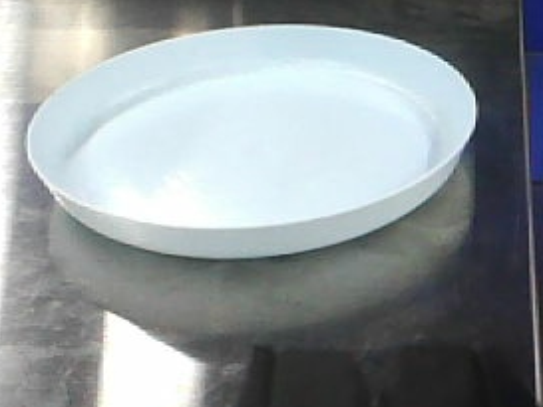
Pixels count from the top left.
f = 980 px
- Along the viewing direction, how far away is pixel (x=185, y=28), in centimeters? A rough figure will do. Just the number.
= 55
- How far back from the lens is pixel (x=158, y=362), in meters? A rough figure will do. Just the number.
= 0.31
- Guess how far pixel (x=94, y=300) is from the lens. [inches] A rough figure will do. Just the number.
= 14
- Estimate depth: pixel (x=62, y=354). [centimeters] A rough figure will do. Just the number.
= 32
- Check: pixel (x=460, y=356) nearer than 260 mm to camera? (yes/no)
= Yes.
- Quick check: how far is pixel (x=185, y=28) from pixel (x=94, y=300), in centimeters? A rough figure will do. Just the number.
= 24
